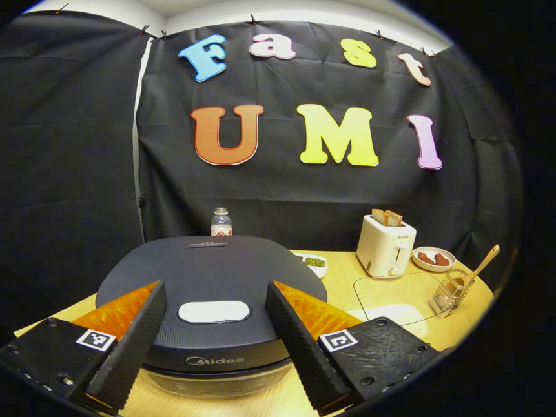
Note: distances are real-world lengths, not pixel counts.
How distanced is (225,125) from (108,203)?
2.142ft

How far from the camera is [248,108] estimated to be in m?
0.772

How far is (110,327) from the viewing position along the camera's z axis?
62mm

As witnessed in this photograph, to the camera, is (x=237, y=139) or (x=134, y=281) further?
(x=237, y=139)

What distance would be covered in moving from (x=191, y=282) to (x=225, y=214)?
1.445 feet

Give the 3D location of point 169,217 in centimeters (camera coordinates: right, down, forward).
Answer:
(-48.2, 5.0, 83.0)

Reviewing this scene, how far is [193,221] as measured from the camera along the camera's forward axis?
0.830 m

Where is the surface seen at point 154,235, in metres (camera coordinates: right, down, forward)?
(-0.590, 0.158, 0.863)

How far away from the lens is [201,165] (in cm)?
79.3

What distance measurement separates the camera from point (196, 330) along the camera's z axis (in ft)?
0.349

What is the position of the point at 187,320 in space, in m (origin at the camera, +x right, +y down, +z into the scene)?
(-0.057, 0.090, 0.114)

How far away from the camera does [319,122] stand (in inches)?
30.98

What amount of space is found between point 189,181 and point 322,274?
0.654 m

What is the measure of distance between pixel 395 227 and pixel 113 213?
108.7cm

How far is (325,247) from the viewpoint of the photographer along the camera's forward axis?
2.813 ft

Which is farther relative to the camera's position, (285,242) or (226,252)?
(285,242)

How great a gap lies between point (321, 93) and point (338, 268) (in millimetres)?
782

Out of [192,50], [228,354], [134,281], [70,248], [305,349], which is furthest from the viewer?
[192,50]

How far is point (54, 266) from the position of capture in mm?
425

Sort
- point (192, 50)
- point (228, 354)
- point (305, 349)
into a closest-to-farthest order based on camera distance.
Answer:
point (305, 349) < point (228, 354) < point (192, 50)

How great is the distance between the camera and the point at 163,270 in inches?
6.86

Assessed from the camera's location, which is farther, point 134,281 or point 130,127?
point 130,127

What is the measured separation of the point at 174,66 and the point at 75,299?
4.668 ft
